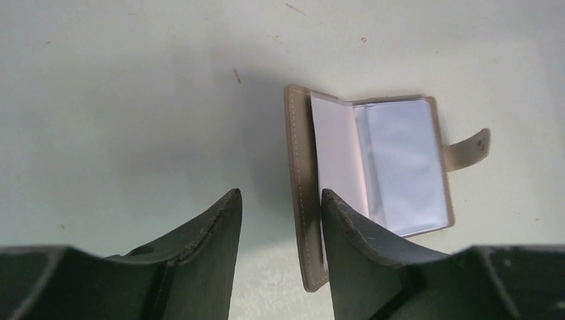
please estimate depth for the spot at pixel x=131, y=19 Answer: ~165 mm
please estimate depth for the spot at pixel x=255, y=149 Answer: ~183 mm
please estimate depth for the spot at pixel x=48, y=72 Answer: ~150 mm
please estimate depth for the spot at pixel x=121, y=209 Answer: ~156 mm
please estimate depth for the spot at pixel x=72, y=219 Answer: ~148 mm
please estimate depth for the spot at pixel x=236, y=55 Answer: ~184 mm
